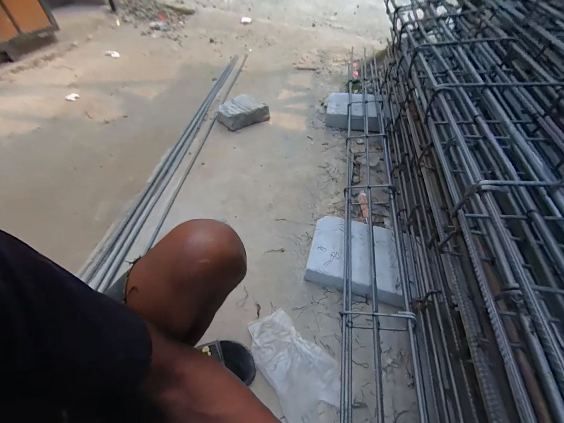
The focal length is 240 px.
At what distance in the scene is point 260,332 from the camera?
0.602 m

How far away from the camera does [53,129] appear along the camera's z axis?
3.476ft

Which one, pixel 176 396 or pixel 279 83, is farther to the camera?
pixel 279 83

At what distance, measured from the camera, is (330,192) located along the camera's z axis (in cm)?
91.8

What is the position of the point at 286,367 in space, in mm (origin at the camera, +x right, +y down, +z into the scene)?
(9, 349, 546)

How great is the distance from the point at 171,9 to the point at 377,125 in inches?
81.82

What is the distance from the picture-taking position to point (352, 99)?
114.6cm

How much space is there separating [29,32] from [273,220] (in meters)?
1.908

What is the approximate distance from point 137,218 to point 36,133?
27.20 inches

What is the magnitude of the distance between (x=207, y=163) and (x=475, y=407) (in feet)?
3.264

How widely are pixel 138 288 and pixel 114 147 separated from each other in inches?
37.96

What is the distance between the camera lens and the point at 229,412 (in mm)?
275

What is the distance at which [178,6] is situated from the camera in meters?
2.006

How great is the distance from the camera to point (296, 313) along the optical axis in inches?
25.52

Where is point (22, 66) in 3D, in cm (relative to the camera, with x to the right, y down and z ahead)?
(-137.5, -77.0, 129.8)

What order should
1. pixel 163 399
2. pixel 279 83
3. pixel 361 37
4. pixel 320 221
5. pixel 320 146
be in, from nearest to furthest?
pixel 163 399 < pixel 320 221 < pixel 320 146 < pixel 279 83 < pixel 361 37

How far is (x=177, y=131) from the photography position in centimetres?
117.5

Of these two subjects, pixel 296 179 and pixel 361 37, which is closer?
pixel 296 179

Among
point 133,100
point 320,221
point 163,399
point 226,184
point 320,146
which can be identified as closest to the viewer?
point 163,399

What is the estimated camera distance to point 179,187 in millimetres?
913

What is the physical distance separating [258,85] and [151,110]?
59.9 centimetres

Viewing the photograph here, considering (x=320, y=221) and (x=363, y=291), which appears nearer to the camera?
(x=363, y=291)

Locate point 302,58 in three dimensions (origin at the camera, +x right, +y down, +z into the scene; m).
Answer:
(0.137, -1.042, 1.666)
